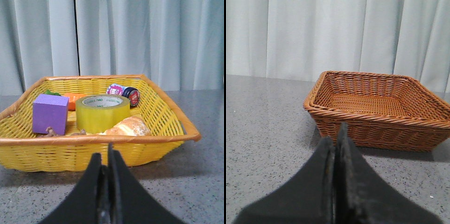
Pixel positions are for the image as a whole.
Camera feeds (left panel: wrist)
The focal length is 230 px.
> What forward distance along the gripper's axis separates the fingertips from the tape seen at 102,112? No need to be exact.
Approx. 28 centimetres.
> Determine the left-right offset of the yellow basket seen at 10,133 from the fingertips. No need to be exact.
Left by 15 centimetres.
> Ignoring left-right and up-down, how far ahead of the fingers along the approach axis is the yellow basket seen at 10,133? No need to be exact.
Approx. 23 centimetres.
